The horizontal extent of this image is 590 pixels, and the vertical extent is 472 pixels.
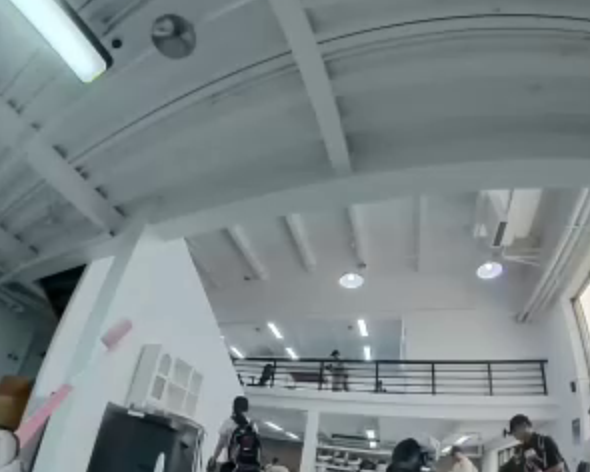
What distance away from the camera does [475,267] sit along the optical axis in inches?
292.02

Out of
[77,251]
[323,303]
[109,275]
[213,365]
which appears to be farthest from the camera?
[323,303]

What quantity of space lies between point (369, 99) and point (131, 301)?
189.8cm

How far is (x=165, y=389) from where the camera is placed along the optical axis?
9.068 feet

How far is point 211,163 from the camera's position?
2036 millimetres

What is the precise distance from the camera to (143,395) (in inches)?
97.91

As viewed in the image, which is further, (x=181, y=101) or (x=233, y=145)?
(x=233, y=145)

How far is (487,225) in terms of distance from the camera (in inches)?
216.15

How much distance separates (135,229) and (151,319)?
1363 mm

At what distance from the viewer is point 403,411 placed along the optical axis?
230.60 inches

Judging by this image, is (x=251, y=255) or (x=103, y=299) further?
(x=251, y=255)

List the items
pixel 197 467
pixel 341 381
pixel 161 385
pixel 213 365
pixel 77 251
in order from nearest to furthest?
pixel 197 467 → pixel 77 251 → pixel 161 385 → pixel 213 365 → pixel 341 381

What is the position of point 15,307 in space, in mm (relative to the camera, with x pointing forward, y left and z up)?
(3170, 4074, -793)

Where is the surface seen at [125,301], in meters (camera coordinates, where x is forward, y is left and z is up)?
(1.762, 1.121, -0.391)

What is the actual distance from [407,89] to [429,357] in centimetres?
671.1

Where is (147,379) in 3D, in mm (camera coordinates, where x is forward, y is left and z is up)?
(2609, 1513, -1442)

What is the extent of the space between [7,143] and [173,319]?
2582mm

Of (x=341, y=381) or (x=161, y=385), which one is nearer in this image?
(x=161, y=385)

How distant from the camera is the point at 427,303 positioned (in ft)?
24.447

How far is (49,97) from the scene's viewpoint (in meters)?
1.585

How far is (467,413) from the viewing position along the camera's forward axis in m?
5.541

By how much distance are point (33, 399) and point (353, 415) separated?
6433 mm

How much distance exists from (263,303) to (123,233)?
642.1 centimetres
